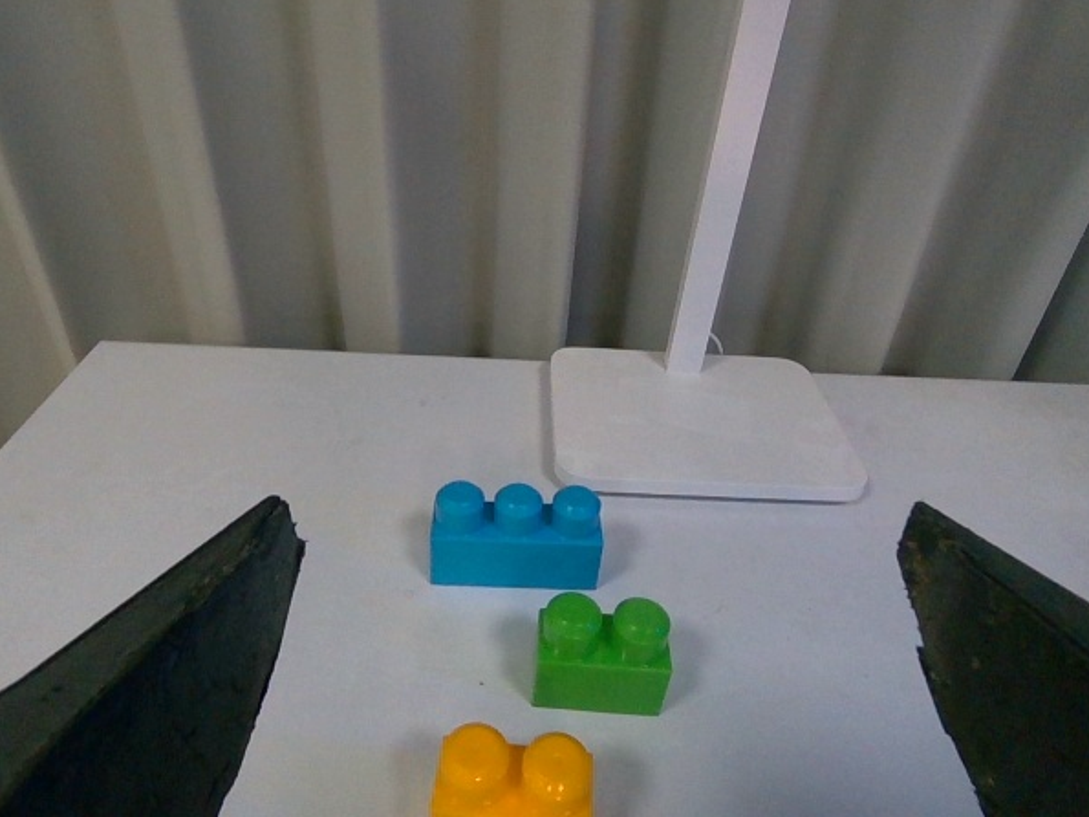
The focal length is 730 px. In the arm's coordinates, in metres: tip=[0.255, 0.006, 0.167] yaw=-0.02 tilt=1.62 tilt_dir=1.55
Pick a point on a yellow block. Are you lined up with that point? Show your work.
Yellow block: at (515, 779)
Going straight down, the gripper lands: below the picture
Offset right in the picture ≈ -0.007 m
Offset up in the picture ≈ 0.101 m
Picture right, in the arm's axes = (cos(yaw), sin(yaw)) = (cos(-0.02), sin(-0.02)) = (1.000, -0.020)
Picture up, in the arm's axes = (-sin(yaw), cos(yaw)) = (0.020, 1.000)
Move = offset right * picture right + offset up * picture up = -0.007 * (1.000, -0.020) + 0.101 * (0.020, 1.000) = (-0.005, 0.101) m
Target = tip + move = (0.255, 0.006) + (-0.005, 0.101) = (0.250, 0.107) m
Length of the move = sqrt((-0.005)^2 + 0.101^2) = 0.101 m
Lined up (within 0.02 m)? 0.101 >= 0.02, so no
